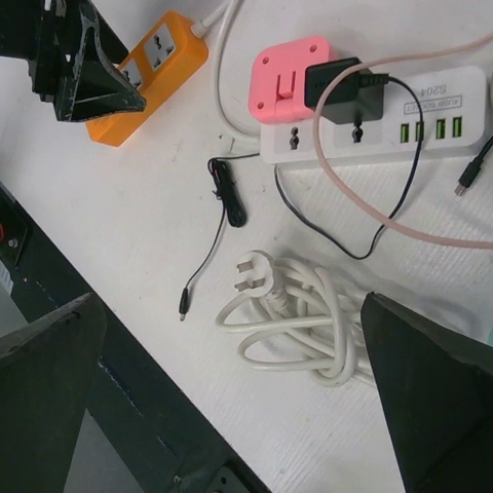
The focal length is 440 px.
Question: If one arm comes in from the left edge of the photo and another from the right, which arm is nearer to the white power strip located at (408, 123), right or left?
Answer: right

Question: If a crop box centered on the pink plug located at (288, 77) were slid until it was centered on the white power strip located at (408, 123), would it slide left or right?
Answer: right

